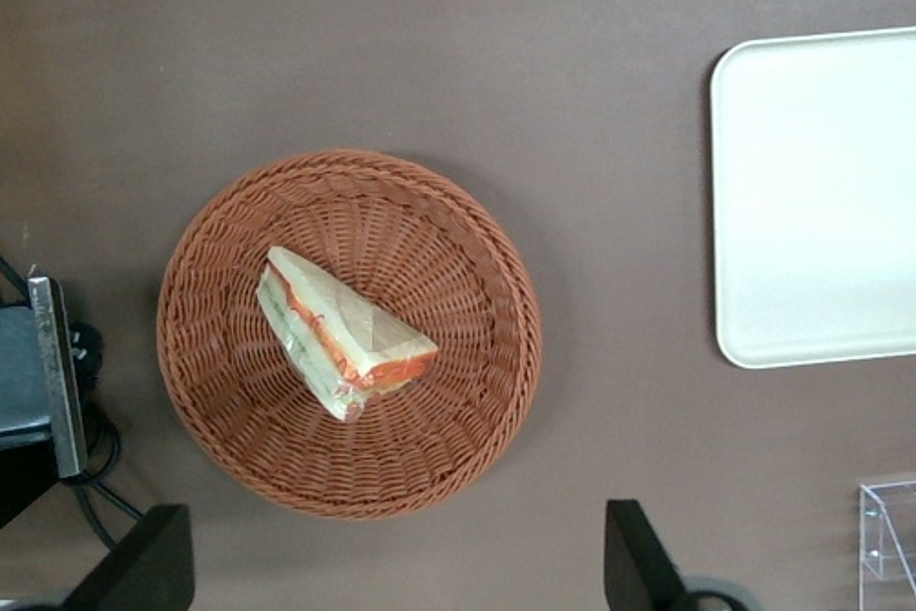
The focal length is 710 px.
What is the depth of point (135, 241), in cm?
57.6
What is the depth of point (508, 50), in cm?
54.9
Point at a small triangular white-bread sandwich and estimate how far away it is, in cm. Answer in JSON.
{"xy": [342, 332], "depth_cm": 48.2}
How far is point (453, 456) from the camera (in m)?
0.577
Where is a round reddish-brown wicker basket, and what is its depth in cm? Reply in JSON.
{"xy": [471, 267], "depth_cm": 56.8}
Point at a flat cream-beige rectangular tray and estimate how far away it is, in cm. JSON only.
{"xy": [896, 194], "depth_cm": 57.5}
